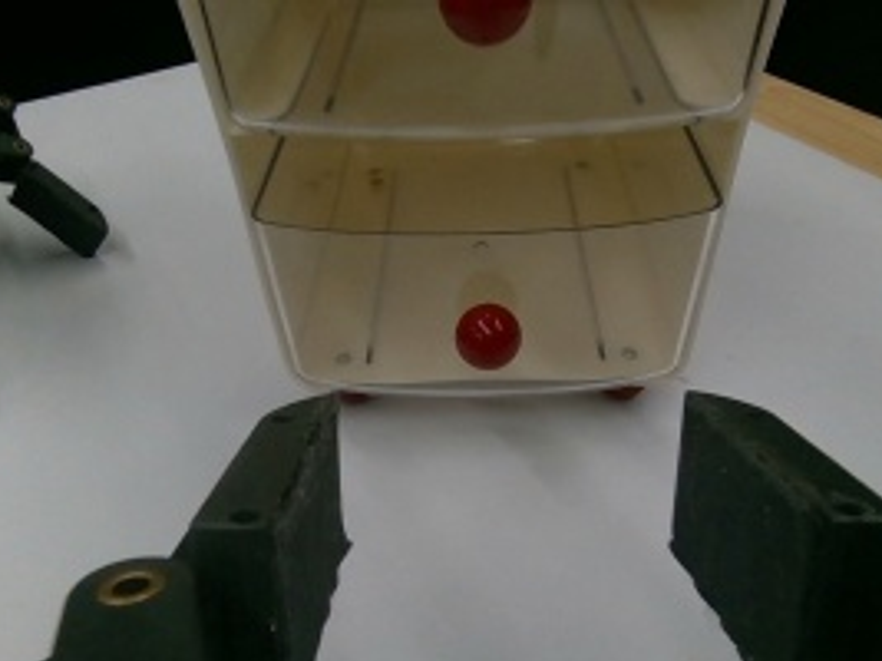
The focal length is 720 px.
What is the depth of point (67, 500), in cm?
22.4
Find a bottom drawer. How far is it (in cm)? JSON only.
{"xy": [487, 309], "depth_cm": 20.0}
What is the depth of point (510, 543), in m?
0.21
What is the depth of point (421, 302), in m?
0.20
